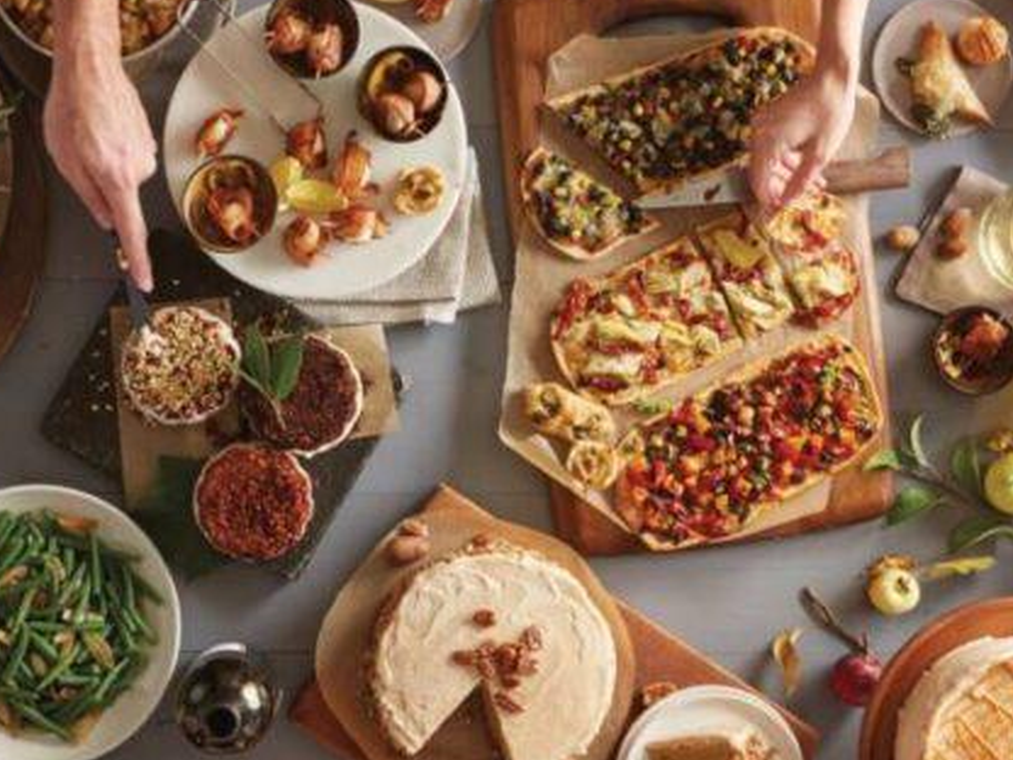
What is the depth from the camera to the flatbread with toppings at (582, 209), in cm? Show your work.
Opposite edges: (525, 158), (639, 233)
True span across the view ≈ 18.7 cm
Span in the image = √((639 − 525)² + (233 − 158)²) = 136 px
Focal length ≈ 1570 px
Depth = focal length × true span / span in the image = 1570 × 18.7 / 136 = 215.9 cm
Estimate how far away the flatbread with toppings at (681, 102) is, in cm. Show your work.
Opposite edges: (572, 142), (809, 49)
True span across the view ≈ 34.8 cm
Span in the image = √((809 − 572)² + (142 − 49)²) = 255 px
Depth = focal length × true span / span in the image = 1570 × 34.8 / 255 = 214.3 cm
